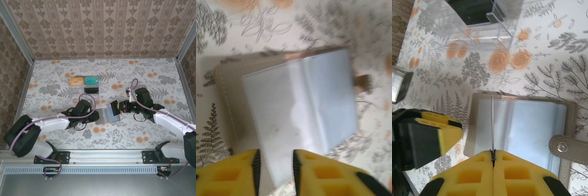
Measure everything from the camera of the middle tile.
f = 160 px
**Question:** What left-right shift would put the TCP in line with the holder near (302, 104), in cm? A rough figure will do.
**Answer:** right by 2 centimeters

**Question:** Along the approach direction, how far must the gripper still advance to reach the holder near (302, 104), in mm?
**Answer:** 53 millimeters

